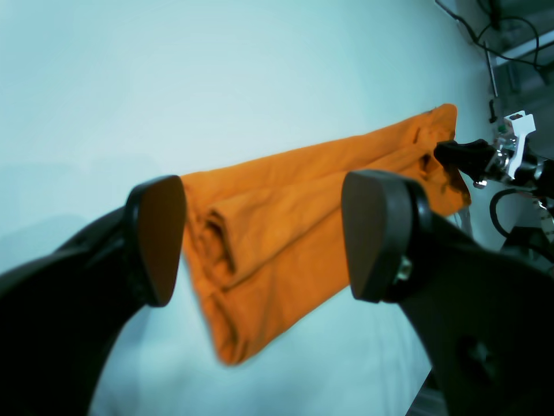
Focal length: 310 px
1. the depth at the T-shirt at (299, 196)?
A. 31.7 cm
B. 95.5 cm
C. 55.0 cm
A
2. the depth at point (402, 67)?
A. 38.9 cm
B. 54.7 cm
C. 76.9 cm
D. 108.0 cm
B
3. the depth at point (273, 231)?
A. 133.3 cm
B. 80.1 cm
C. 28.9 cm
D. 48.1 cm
C
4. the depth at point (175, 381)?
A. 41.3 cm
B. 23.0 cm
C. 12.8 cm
B
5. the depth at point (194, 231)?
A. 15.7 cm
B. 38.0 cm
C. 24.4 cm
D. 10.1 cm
C
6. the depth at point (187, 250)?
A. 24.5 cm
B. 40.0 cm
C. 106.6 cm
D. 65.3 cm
A
